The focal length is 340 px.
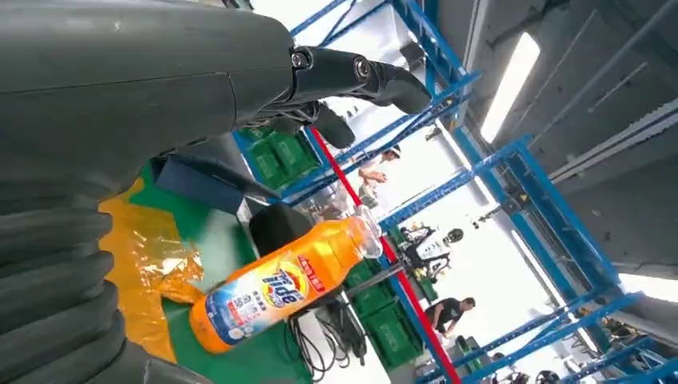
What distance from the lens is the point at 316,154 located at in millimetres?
2798

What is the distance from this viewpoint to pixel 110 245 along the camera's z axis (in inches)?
18.44
